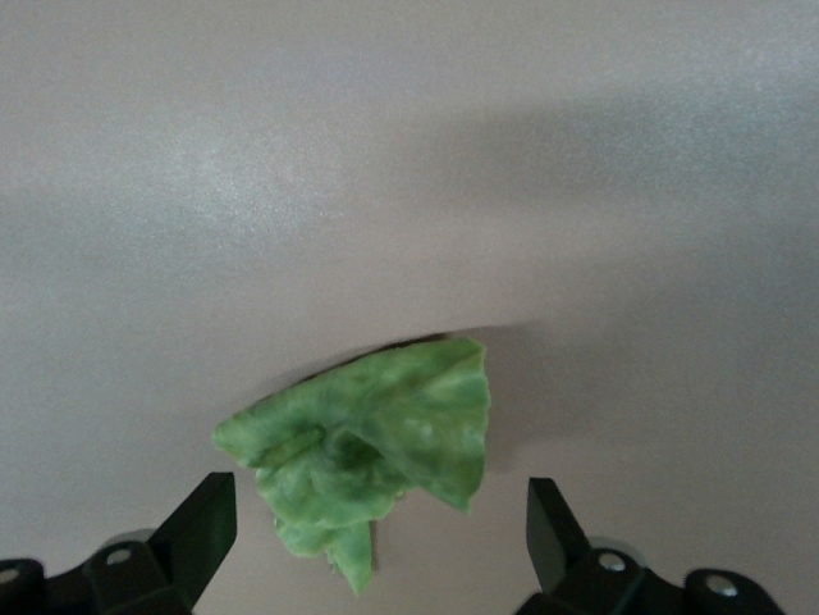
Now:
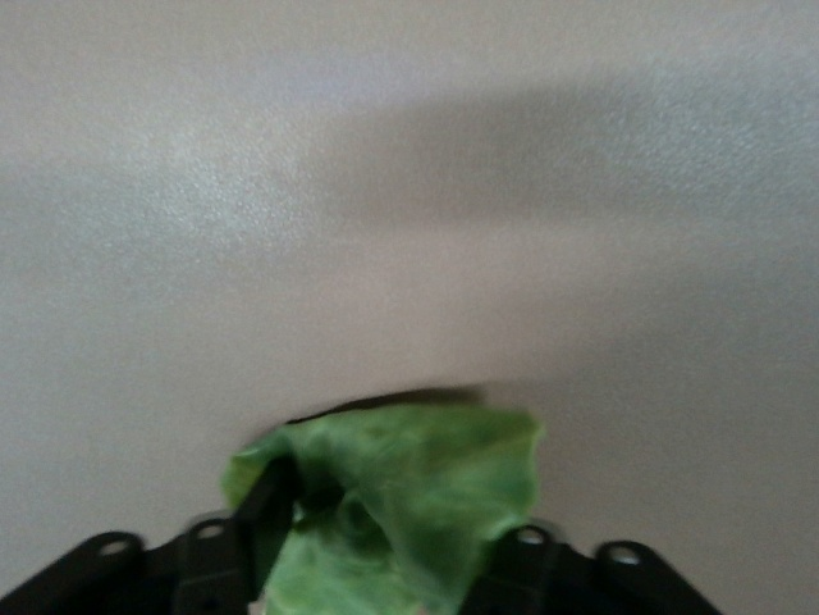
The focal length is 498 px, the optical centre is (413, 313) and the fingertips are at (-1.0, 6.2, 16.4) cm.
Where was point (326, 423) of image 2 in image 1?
[319, 379]
